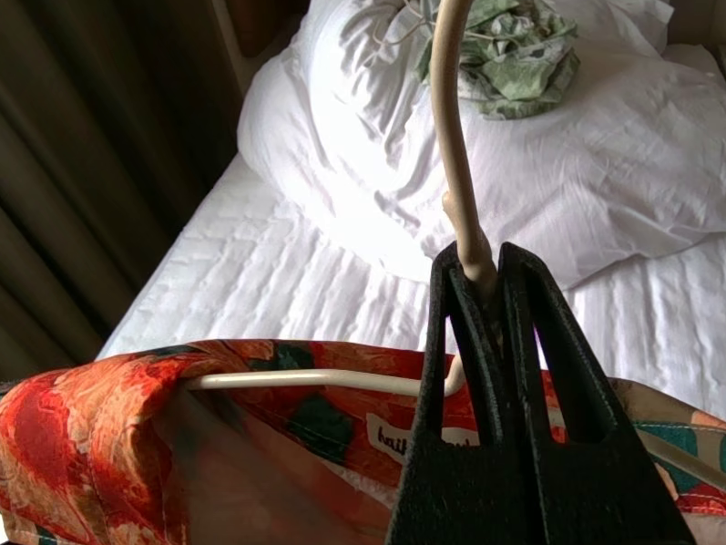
camera distance pixel (x=98, y=186) minus the pale green printed garment at (x=506, y=55)	0.97 m.
sensor-to-bunched duvet at (x=609, y=164) distance	0.88 m.
pixel (x=340, y=223) depth value	1.14 m.
camera depth of pixel (x=374, y=153)	1.00 m.
camera-to-pixel (x=404, y=21) distance	0.97 m.
pixel (x=716, y=67) vs pixel (x=418, y=74) farther	Pixel (x=716, y=67).
pixel (x=31, y=5) camera distance	1.72 m.
